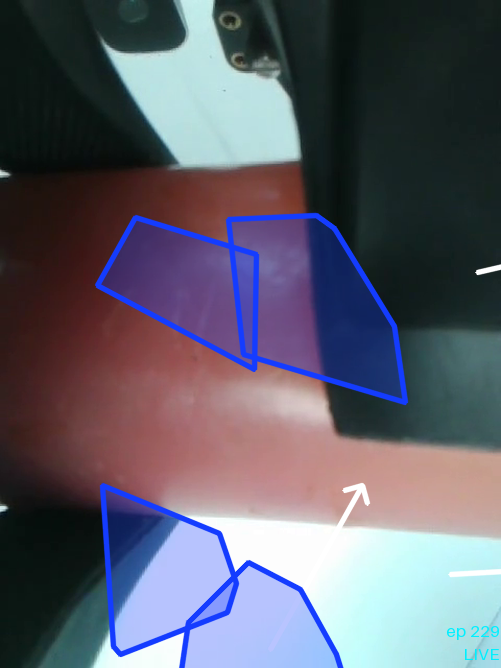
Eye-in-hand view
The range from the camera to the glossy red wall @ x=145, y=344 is 7 cm.
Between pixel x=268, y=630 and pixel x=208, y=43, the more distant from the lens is pixel x=208, y=43.
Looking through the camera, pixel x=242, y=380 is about 7 cm away.
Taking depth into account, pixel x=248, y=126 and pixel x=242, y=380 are 36 cm apart.
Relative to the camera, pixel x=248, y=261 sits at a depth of 7 cm.
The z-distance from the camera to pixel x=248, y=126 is 39 cm.
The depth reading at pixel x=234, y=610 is 32 cm.
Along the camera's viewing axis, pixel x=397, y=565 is 39 cm out.
